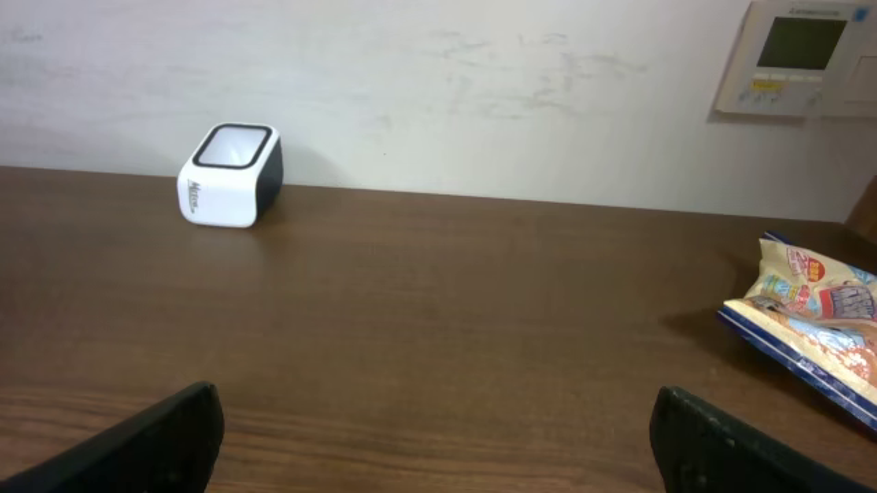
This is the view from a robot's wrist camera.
From the wrist camera, does the snack bag near column 796, row 327 show up left or right of the gripper?
=> Right
Along the gripper's forward direction, how far do the fingertips have left to the snack bag near column 796, row 327? (in centimetres) Spell it out.
=> Twenty centimetres
